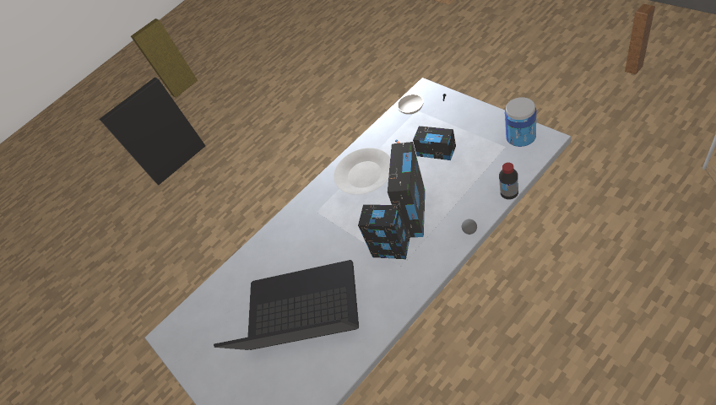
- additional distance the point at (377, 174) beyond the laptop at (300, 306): 0.23 metres
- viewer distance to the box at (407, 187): 1.32 metres
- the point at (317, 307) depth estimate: 1.41 metres
